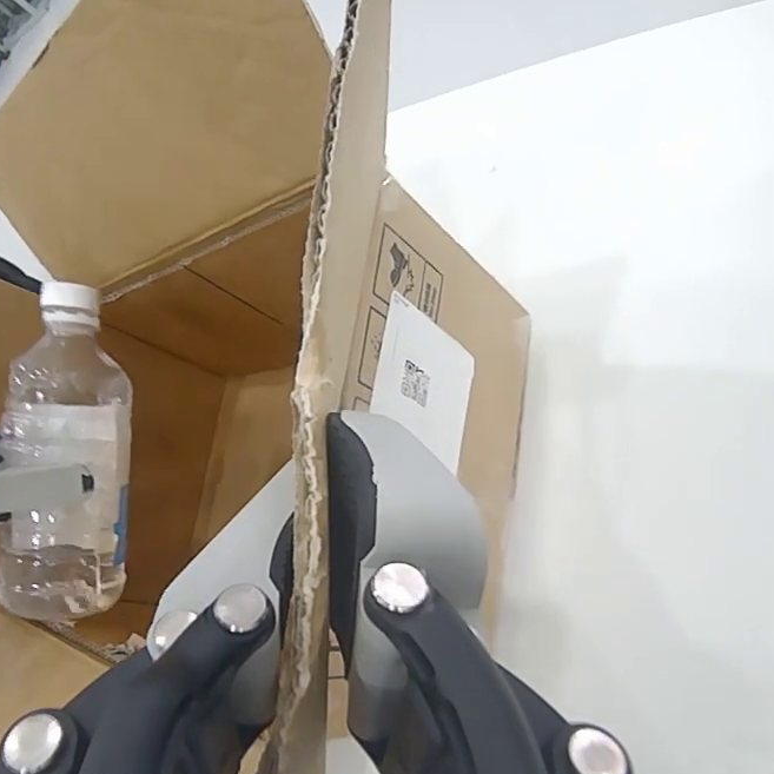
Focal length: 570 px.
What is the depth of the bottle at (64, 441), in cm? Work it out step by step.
Actual size ≈ 18.4 cm
Opposite edges: (58, 621), (70, 282)
Size in pixels = √((70 - 58)² + (621 - 282)²) = 339 px
Distance from the camera = focal length × actual size / size in pixels = 570 × 18.4 / 339 = 30.9 cm
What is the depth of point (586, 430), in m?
0.321
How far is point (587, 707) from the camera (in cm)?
28.9
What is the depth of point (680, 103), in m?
0.325
